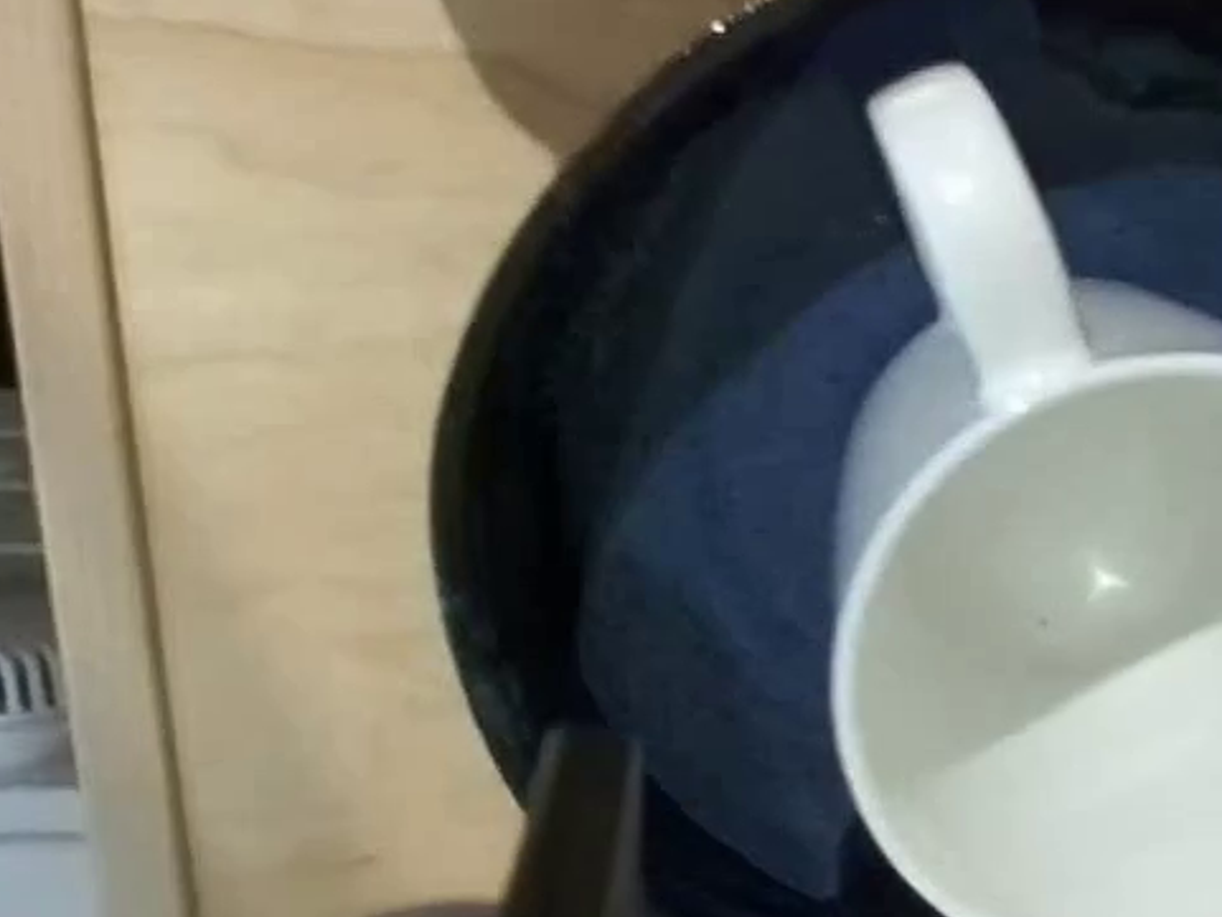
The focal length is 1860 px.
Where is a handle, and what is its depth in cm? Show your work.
Location: (976, 214)
Opposite edges: (920, 258), (1044, 211)
Size in the image = √((1044 - 920)² + (258 - 211)²) = 133 px
Real size ≈ 1.8 cm
Depth = focal length · real size / size in the image = 1860 · 1.8 / 133 = 25.2 cm
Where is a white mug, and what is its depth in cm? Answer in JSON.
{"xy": [1167, 570], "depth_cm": 33.2}
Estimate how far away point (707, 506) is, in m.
0.349
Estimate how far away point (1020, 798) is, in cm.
30.4
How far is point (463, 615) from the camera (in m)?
0.299
